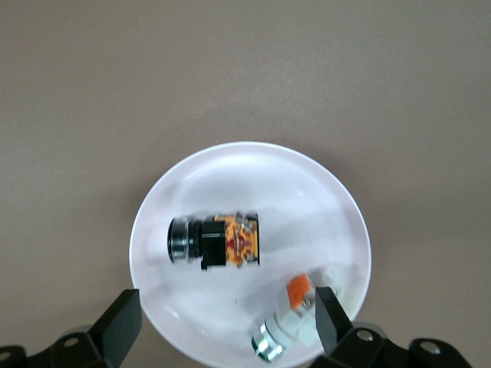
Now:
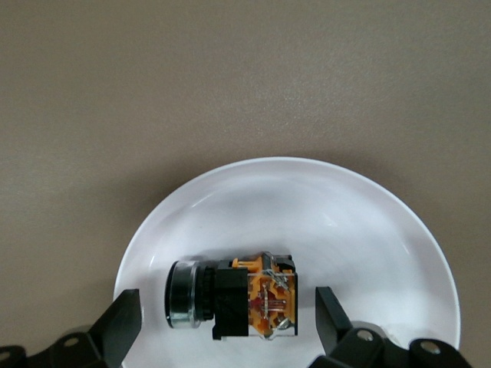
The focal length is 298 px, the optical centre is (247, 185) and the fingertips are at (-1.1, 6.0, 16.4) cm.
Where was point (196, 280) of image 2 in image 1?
[188, 230]
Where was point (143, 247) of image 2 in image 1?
[149, 211]
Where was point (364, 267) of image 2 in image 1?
[310, 223]
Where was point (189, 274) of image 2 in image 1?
[183, 226]
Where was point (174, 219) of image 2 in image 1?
[171, 190]
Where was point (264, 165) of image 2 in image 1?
[237, 148]
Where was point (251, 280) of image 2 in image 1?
[227, 228]
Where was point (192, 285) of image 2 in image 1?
[186, 234]
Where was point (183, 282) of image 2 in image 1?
[180, 232]
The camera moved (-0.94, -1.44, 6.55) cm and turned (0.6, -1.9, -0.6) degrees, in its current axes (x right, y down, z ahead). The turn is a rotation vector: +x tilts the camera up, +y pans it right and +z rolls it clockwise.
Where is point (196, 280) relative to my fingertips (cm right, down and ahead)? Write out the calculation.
Same point in image 1: (188, 230)
Lens distortion: small
With the camera's turn undone = (188, 230) rotated by (-0.6, 1.9, 0.6) degrees = (198, 232)
Shift in y = 232 - 280 = -48 px
Pixels from centre = 232 - 185 = 47 px
Depth = (focal length × move down - pixels from centre × move ahead) / shift = (298 × (-1.44) - 47 × 6.55) / (-48) = (-429.12 - 307.85) / (-48) = -736.97 / (-48) = 15.4 cm
Right of the camera = (x - centre x) × depth / focal length = (196 - 247) × 15.4 / 298 = -2.6 cm
Down from the camera = (y - centre y) × depth / focal length = (280 - 185) × 15.4 / 298 = 4.9 cm
Offset = (right, down, depth) - fingertips = (-2.6, 4.9, 15.4) - (-1.1, 6.0, 16.4) = (-1.5, -1.1, -1.0) cm
If I closed now, would that point be between the fingertips? maybe
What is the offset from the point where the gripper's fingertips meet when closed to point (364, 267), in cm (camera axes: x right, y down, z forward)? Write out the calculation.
Same point in image 1: (310, 223)
Lens distortion: small
With the camera's turn undone = (310, 223) rotated by (-0.6, 1.9, 0.6) degrees = (320, 227)
Shift in x = 320 - 364 = -44 px
Pixels from centre = 320 - 247 = 73 px
Depth = (focal length × move right - pixels from centre × move ahead) / shift = (298 × (-0.94) - 73 × 6.55) / (-44) = (-280.12 - 478.15) / (-44) = -758.27 / (-44) = 17.2 cm
Right of the camera = (x - centre x) × depth / focal length = (364 - 247) × 17.2 / 298 = 6.8 cm
Down from the camera = (y - centre y) × depth / focal length = (267 - 185) × 17.2 / 298 = 4.7 cm
Offset = (right, down, depth) - fingertips = (6.8, 4.7, 17.2) - (-1.1, 6.0, 16.4) = (7.9, -1.3, 0.8) cm
If I closed now, would that point be between the fingertips? no
